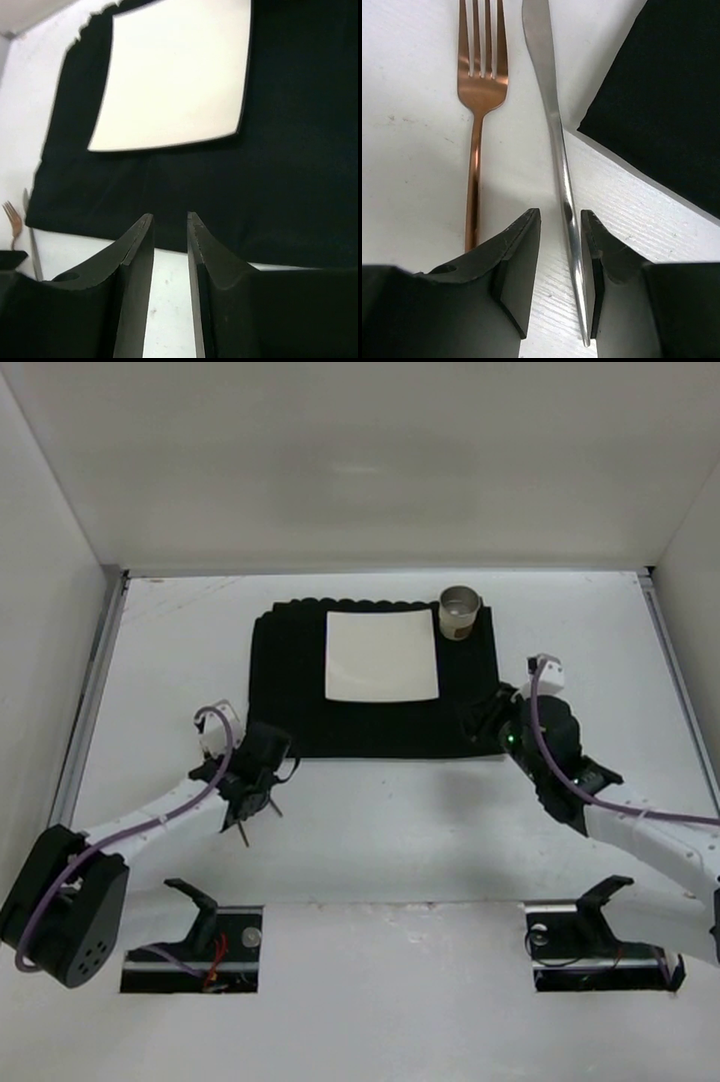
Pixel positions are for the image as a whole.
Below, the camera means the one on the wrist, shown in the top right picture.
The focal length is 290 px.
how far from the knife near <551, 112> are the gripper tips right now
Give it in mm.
58 mm
